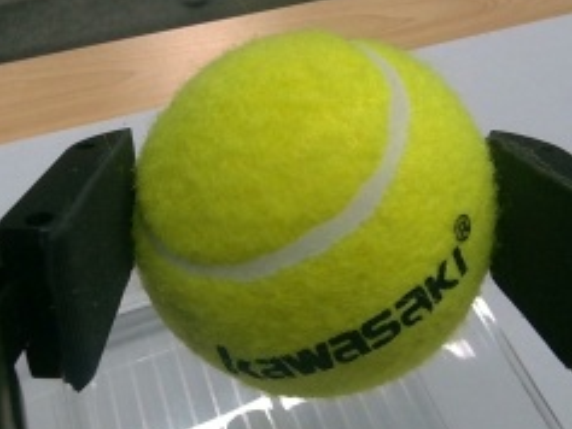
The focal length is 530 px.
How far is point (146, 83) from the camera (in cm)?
38.0
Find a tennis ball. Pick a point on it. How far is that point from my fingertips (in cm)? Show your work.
Where the fingertips would meet: at (298, 189), depth ~ 10.8 cm
Tennis ball: at (314, 215), depth ~ 6.4 cm
Forward = object depth - fingertip depth = 6.4 - 10.8 = -4.4 cm
Right of the fingertips ~ 0.0 cm
Down from the fingertips ~ 0.5 cm
Distance = sqrt(forward**2 + right**2 + down**2) = sqrt((-4.4)**2 + 0.0**2 + 0.5**2) = 4.4 cm
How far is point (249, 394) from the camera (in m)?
0.226
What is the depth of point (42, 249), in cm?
6.9
